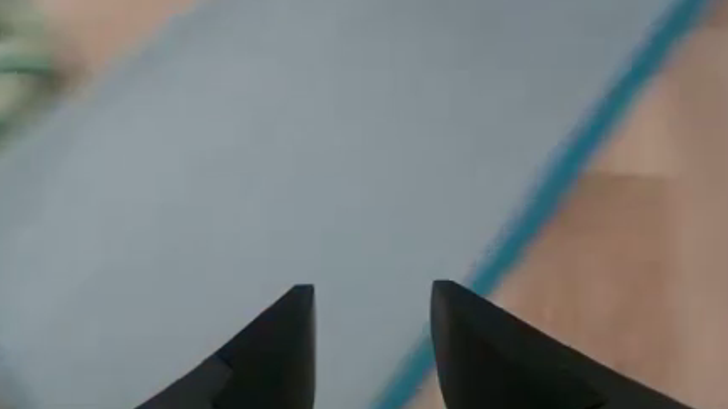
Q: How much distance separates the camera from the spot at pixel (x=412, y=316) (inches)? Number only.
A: 6.8
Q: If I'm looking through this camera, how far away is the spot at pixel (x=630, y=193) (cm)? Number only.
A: 18.8
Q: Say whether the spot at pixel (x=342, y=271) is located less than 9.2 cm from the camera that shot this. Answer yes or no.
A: no
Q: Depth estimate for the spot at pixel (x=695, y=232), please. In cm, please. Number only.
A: 17.9
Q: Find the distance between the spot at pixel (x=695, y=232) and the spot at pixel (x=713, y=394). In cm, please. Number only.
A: 5.0
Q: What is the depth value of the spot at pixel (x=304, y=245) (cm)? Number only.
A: 19.0
